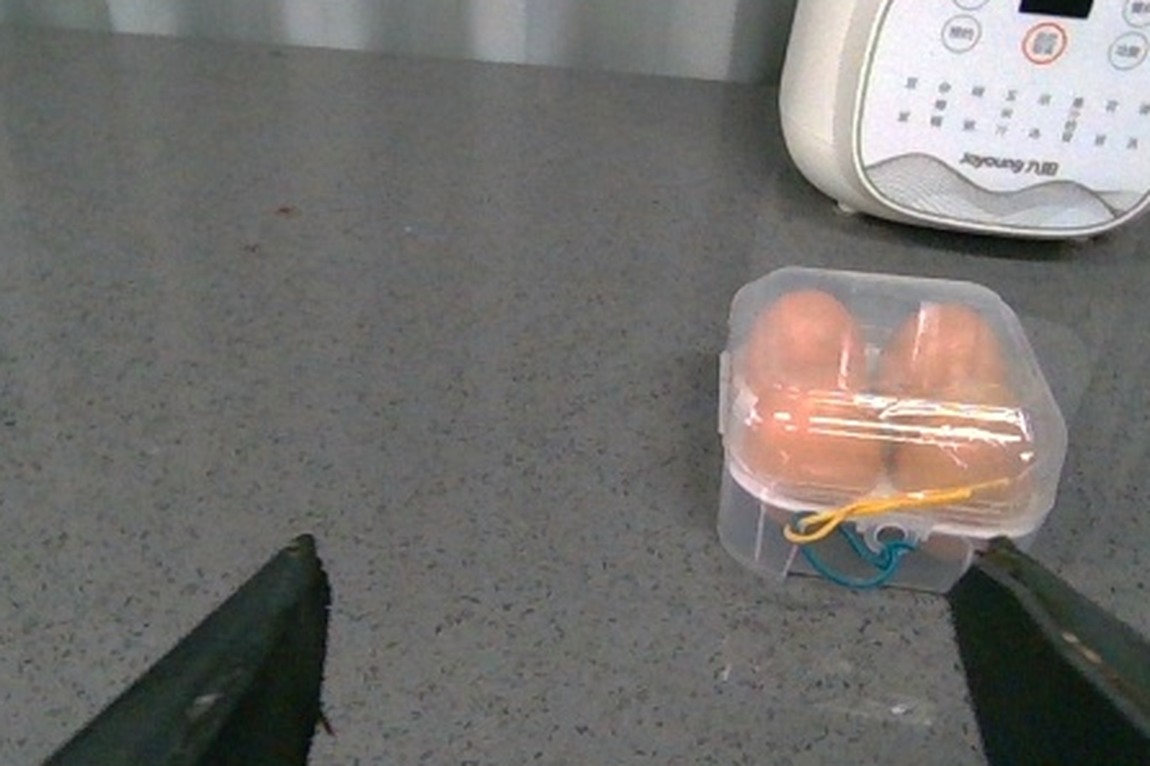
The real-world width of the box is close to 3.9 inches.
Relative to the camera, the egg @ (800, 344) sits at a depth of 13.4 inches.
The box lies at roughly 12.0 inches from the camera.
